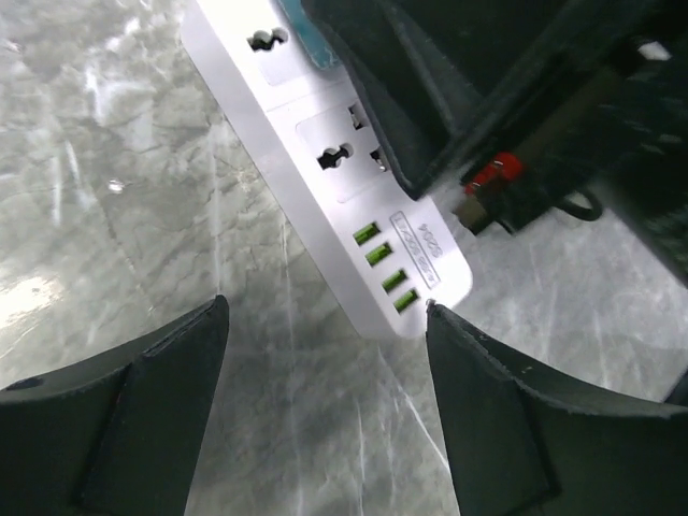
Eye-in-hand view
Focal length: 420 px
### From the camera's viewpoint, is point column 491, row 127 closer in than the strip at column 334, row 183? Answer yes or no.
yes

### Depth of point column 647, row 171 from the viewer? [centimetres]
8.2 centimetres

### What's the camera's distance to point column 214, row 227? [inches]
6.6 inches

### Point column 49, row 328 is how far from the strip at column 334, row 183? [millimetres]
110 millimetres

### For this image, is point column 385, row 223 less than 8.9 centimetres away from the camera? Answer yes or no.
no

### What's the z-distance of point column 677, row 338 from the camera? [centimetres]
30.7 centimetres

